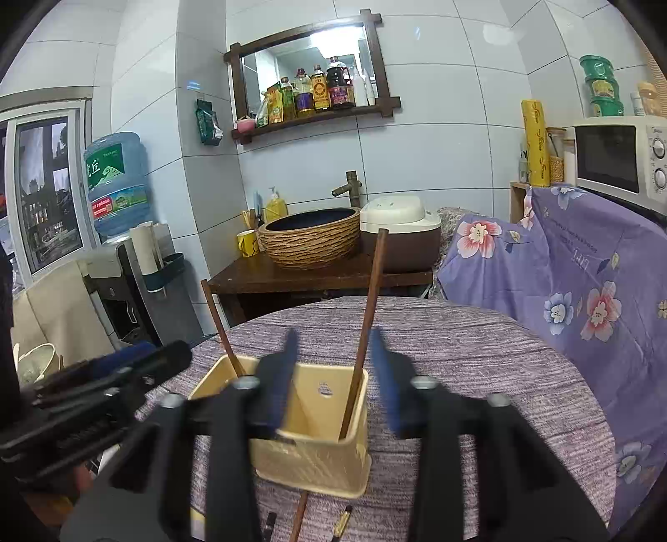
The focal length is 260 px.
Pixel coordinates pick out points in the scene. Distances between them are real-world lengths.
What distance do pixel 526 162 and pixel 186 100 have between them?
4.737 feet

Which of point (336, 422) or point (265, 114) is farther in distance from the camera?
point (265, 114)

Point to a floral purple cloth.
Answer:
[583, 271]

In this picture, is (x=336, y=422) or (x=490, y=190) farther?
(x=490, y=190)

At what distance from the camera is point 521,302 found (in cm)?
58.3

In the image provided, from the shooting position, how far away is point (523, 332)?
36.0 cm

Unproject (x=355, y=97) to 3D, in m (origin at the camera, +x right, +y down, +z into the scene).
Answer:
(0.086, -0.693, 0.867)

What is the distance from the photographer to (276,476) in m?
0.215

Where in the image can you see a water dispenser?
(121, 259)

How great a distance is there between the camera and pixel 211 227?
945 mm

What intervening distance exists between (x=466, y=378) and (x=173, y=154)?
109.3 cm

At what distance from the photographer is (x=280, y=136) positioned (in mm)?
1064

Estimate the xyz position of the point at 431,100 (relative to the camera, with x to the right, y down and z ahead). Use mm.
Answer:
(425, -733, 880)

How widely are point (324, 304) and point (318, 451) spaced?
1.529 feet

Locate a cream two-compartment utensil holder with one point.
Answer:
(316,454)

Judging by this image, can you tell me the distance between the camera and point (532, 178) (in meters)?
0.753

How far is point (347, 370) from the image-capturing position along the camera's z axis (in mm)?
196

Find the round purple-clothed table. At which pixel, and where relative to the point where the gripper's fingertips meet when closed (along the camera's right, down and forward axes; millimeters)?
[480, 355], offset (237, 103, 223)

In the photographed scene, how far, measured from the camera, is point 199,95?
78.7 cm

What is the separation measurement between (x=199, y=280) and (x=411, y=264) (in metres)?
0.811

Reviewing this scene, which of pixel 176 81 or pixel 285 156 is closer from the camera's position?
pixel 176 81
